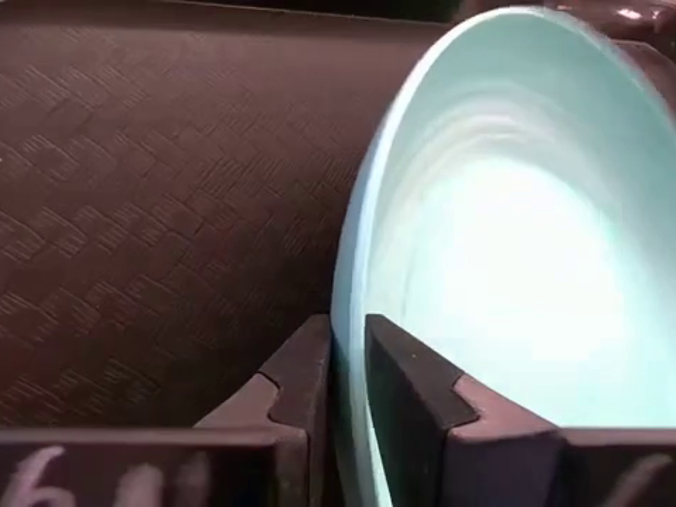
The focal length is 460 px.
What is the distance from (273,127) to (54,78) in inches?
2.89

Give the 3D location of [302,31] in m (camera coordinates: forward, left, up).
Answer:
(0.185, 0.015, 0.090)

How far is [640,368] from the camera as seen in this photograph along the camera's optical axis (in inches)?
8.05

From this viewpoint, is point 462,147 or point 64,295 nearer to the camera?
point 64,295

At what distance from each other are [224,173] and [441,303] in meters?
0.088

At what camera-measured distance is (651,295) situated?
21.8cm

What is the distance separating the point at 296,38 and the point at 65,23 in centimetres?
8.3

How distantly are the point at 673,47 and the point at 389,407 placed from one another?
34.6 centimetres

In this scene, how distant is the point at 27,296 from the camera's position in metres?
0.124

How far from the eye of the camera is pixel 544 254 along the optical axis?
19.0 cm

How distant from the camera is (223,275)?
0.494 feet

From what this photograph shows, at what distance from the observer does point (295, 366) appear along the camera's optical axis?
7.6 centimetres

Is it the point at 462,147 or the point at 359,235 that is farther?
the point at 462,147

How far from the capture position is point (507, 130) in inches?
7.22

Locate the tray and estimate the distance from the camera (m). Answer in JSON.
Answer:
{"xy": [124, 211], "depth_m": 0.140}

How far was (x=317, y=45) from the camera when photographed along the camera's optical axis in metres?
0.187

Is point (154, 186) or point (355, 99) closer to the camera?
point (154, 186)

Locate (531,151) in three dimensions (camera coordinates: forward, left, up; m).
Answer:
(0.192, -0.079, 0.042)

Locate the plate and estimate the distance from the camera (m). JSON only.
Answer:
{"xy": [533, 268], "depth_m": 0.186}
